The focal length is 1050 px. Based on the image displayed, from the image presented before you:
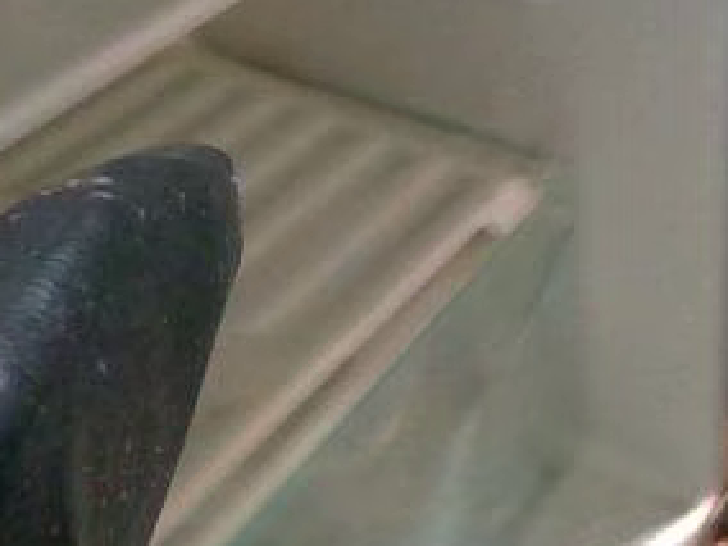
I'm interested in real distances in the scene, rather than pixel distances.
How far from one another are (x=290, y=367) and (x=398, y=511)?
13.9 centimetres

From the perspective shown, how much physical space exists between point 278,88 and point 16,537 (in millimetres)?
464

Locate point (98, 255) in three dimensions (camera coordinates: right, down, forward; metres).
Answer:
(-0.018, -0.001, 0.076)

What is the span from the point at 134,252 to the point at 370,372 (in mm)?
339

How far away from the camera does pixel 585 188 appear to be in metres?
0.49

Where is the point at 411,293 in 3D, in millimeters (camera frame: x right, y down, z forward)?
(20, 8, 424)

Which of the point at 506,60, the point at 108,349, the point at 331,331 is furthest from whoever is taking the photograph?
the point at 506,60

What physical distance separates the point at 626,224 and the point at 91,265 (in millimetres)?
445

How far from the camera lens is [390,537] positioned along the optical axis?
19.59 inches

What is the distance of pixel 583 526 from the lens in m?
0.60

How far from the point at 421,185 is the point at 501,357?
0.350 ft

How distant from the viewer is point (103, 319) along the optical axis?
74 millimetres

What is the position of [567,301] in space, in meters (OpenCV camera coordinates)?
(0.108, 0.015, 0.543)

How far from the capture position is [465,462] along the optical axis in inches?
20.94

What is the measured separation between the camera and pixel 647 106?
441 mm

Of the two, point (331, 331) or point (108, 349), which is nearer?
point (108, 349)

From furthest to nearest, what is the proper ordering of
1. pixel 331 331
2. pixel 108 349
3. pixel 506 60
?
pixel 506 60
pixel 331 331
pixel 108 349

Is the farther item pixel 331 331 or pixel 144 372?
pixel 331 331

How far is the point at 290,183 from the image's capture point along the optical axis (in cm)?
46.6

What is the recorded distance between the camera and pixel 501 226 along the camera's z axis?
46.5 cm

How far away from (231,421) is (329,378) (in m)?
0.04

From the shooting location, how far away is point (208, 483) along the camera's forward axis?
36.3cm

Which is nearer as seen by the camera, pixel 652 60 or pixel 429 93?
pixel 652 60
